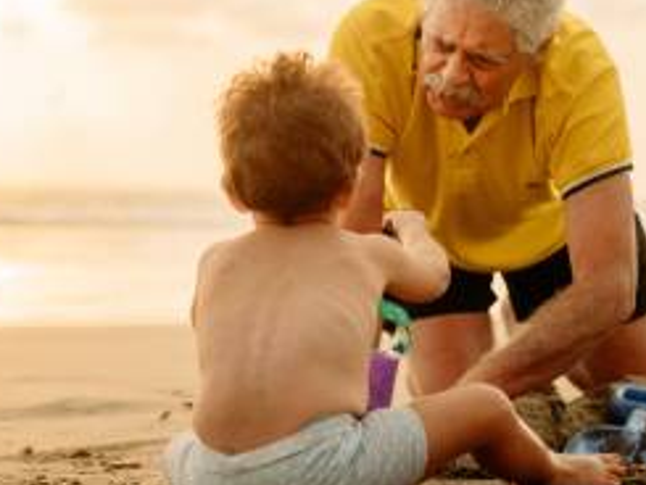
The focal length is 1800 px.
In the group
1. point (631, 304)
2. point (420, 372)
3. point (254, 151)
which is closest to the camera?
point (254, 151)

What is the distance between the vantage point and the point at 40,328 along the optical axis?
9190mm

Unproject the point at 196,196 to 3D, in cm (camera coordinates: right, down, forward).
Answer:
(-195, -72, 2810)

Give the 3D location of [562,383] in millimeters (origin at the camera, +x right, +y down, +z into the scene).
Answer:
(964, 568, 7223)

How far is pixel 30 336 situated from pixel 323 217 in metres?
4.87

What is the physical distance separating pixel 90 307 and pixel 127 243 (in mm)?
6317

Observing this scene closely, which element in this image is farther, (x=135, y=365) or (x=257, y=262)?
(x=135, y=365)

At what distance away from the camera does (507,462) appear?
4281 millimetres

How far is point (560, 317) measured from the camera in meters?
4.84

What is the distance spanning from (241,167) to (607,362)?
96.6 inches

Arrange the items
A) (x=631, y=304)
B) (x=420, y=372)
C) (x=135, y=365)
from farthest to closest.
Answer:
(x=135, y=365) → (x=420, y=372) → (x=631, y=304)

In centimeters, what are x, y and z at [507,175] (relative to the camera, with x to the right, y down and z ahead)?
(56, -20, 540)

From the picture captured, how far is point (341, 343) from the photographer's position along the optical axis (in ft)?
13.1

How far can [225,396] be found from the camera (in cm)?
400

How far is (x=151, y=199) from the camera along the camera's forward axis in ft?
85.7

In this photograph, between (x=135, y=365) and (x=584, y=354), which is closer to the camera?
(x=584, y=354)

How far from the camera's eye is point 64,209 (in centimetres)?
2220

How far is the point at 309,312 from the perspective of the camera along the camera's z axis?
13.0 ft

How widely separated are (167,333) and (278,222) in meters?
4.91

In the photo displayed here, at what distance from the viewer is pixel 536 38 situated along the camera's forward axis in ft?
15.7

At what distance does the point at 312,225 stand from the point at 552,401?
1.46 meters

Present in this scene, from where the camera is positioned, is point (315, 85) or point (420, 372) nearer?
point (315, 85)

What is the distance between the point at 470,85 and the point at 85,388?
262 cm
